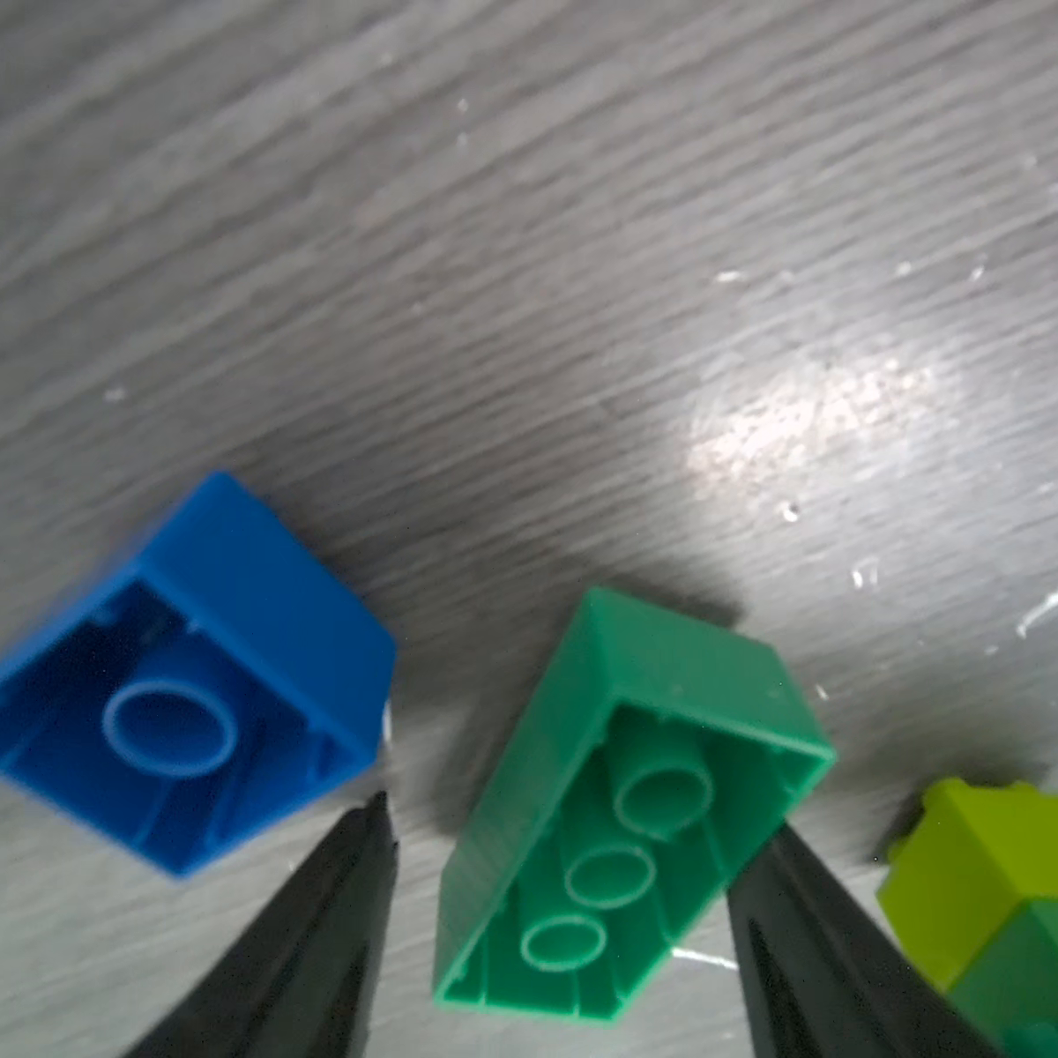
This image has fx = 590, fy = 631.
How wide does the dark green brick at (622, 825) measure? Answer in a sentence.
The true width of the dark green brick at (622, 825) is 35 mm.
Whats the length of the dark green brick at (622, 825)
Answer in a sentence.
At its longest, the dark green brick at (622, 825) measures roughly 64 mm.
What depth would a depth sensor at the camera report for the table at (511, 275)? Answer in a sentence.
The z-distance from the camera to the table at (511, 275) is 66 mm.
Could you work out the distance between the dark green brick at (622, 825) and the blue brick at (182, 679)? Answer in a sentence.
The distance of the dark green brick at (622, 825) from the blue brick at (182, 679) is about 55 mm.
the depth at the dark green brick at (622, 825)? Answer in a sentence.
As far as I can tell, the dark green brick at (622, 825) is 77 mm from the camera.
